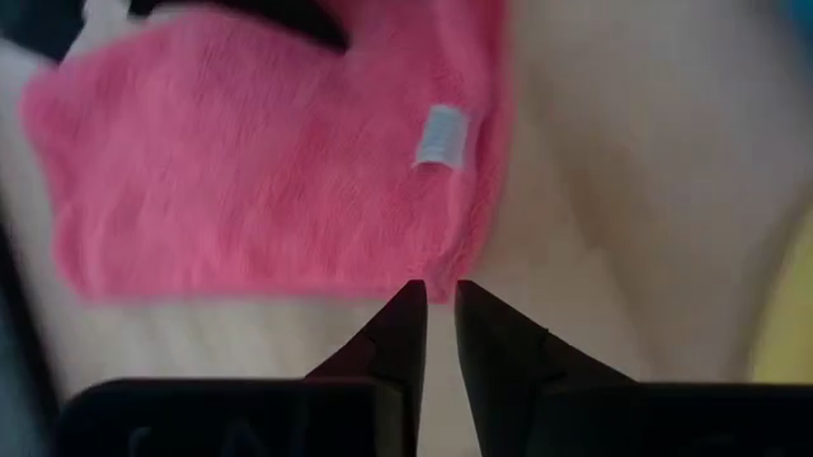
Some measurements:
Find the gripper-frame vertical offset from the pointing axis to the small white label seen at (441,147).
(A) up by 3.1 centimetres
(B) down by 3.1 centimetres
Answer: (A) up by 3.1 centimetres
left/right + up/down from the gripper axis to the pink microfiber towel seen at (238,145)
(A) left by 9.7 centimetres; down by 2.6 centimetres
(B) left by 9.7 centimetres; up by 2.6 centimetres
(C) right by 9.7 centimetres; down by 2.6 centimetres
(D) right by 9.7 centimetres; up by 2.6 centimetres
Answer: (B) left by 9.7 centimetres; up by 2.6 centimetres
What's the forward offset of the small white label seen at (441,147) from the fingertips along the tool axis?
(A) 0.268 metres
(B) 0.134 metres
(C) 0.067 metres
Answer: (C) 0.067 metres
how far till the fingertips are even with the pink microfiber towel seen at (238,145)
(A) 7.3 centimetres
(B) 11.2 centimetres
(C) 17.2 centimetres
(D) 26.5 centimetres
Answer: (B) 11.2 centimetres
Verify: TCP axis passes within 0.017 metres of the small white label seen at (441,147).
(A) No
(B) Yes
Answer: (A) No
